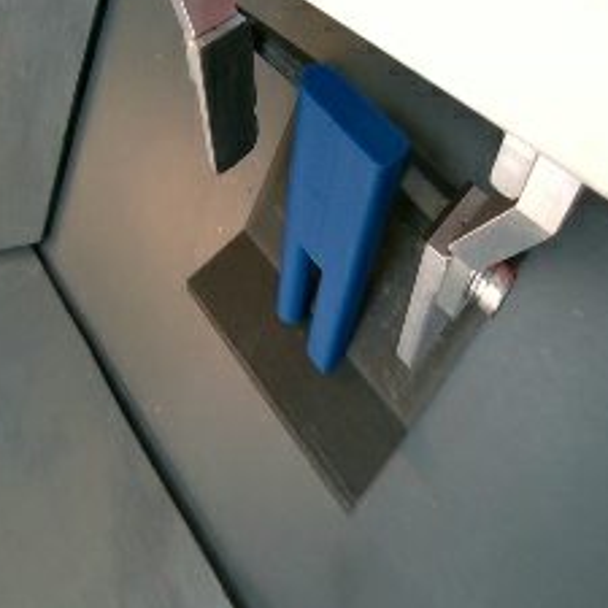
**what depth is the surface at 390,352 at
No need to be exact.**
Measured from the camera, the surface at 390,352 is 20 centimeters away.

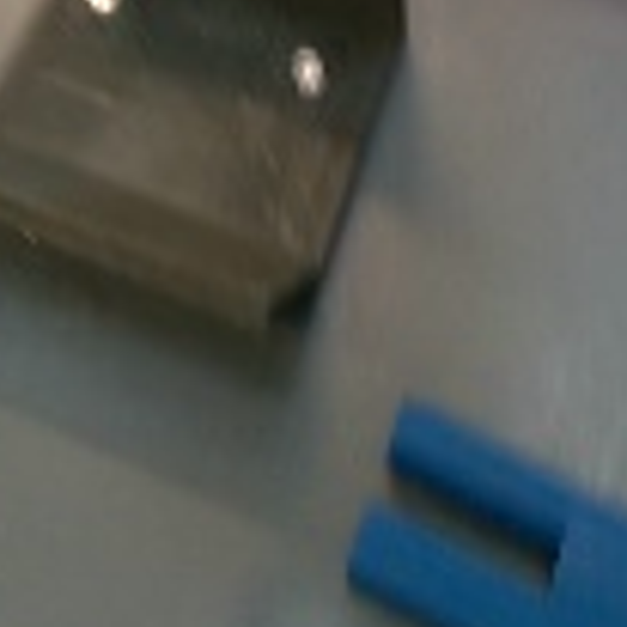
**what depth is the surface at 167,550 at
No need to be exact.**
Measured from the camera, the surface at 167,550 is 27 centimeters away.

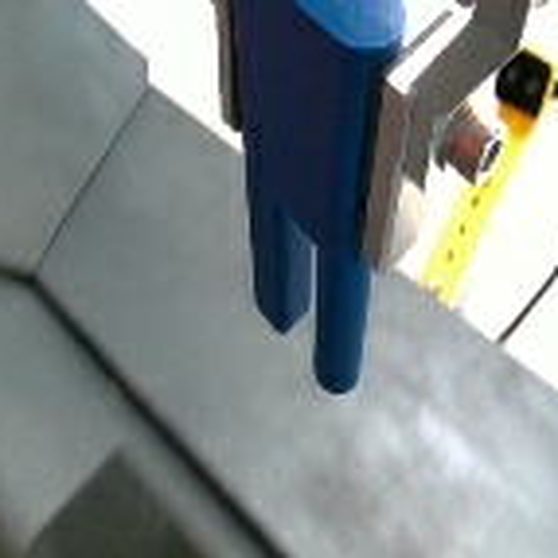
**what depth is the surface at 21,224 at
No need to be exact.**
Measured from the camera, the surface at 21,224 is 42 centimeters away.

